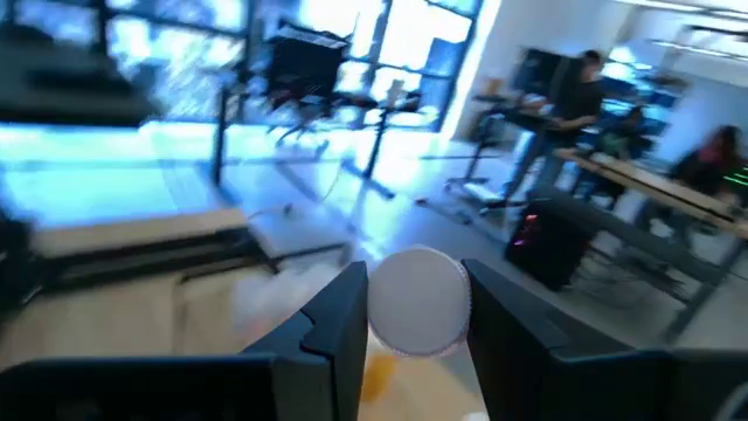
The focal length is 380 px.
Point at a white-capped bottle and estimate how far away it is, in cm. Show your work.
Pixel: (420, 301)
Edge pixels: (419, 247), (419, 356)
Size in pixels = 356 - 247 = 109 px
Real size ≈ 2.7 cm
Depth = focal length × real size / size in pixels = 380 × 2.7 / 109 = 9.4 cm
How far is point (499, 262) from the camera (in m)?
2.779
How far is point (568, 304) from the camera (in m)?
2.477
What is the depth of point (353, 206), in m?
2.906
